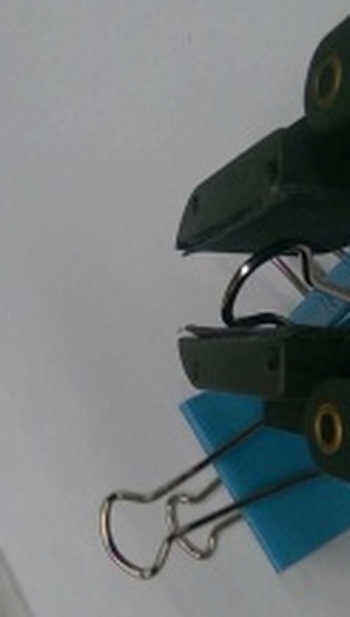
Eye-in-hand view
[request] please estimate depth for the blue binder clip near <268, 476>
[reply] Close to 13.2 cm.
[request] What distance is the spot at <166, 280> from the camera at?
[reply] About 17.0 cm.
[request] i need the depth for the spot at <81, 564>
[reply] That's 18.3 cm.
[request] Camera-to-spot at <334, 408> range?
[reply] About 6.6 cm.
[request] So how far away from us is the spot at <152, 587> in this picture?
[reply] Roughly 16.8 cm from the viewpoint.
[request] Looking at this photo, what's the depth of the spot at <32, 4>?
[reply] Maybe 20.3 cm.
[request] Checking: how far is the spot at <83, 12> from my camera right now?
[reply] About 19.1 cm.
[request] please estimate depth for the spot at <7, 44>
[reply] It's about 20.9 cm away.
